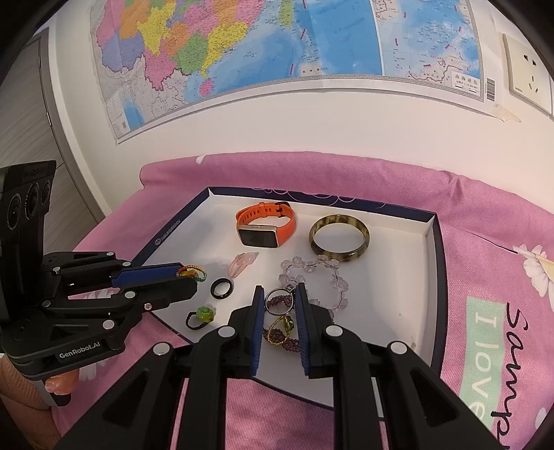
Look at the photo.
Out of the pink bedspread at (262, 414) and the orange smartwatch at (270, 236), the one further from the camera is the orange smartwatch.
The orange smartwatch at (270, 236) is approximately 62 mm in width.
